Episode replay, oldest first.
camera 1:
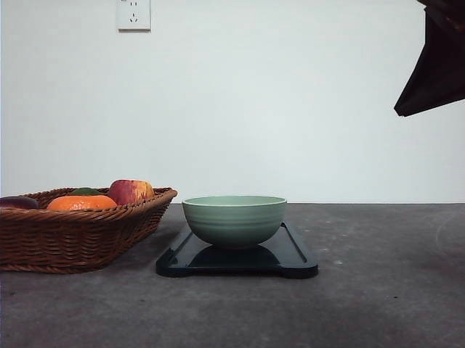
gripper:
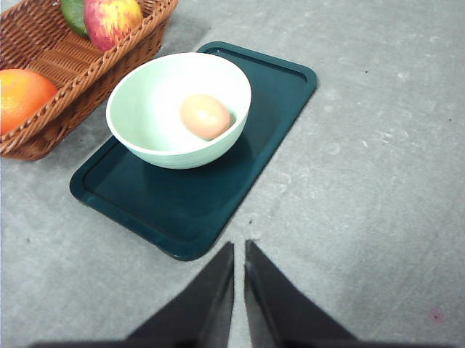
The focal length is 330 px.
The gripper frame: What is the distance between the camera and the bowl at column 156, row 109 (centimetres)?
About 35.0 cm.

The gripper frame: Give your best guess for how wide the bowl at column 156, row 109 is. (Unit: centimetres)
About 13.0 cm.

